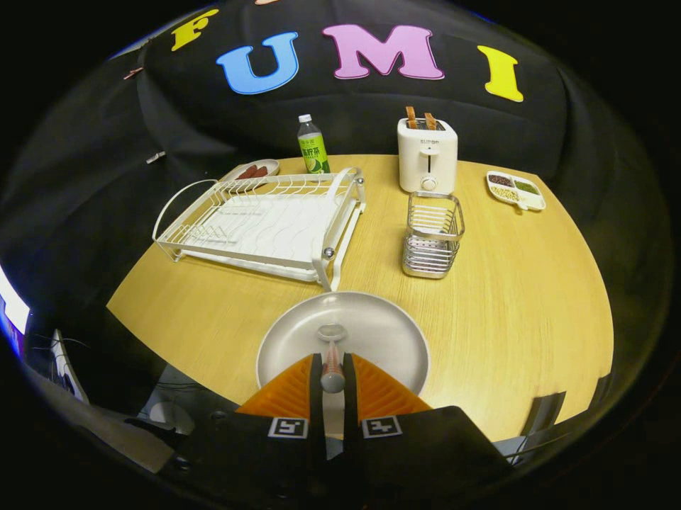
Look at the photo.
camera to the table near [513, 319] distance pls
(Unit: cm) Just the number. 22.9
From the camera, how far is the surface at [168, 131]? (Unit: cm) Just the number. 66.3
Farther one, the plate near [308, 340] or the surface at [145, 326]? surface at [145, 326]
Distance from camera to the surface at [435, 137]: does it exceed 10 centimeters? yes
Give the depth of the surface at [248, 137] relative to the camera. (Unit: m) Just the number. 0.737
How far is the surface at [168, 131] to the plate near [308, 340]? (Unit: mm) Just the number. 1122
